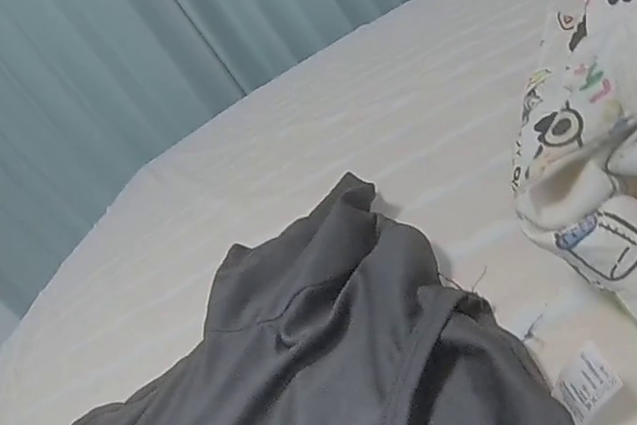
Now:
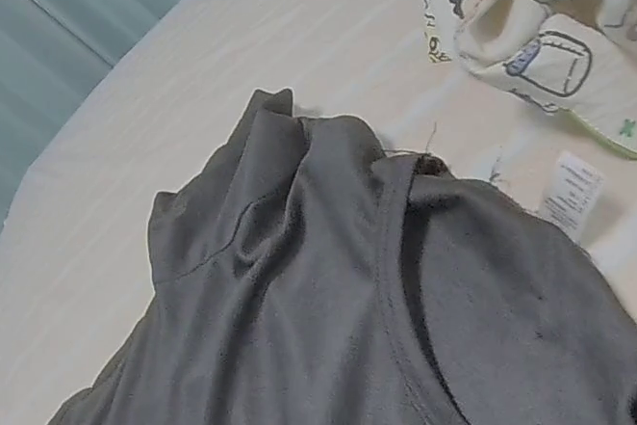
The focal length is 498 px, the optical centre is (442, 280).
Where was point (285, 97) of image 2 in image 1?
[368, 191]
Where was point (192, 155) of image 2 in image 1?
[277, 215]
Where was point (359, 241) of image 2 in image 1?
[383, 363]
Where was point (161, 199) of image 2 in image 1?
[235, 250]
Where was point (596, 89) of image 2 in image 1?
out of view
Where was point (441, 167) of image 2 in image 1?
[484, 308]
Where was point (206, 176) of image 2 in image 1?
[279, 243]
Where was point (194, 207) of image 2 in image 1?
[261, 269]
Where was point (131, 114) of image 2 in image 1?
[243, 149]
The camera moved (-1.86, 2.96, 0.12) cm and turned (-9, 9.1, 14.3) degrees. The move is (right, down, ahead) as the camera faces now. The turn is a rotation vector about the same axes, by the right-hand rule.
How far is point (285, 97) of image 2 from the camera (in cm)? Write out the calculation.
In image 1: (368, 191)
Lens distortion: too large to triangulate
Depth ≈ 31.5 cm
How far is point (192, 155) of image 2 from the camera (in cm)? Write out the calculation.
In image 1: (277, 215)
Lens distortion: too large to triangulate
Depth ≈ 42.1 cm
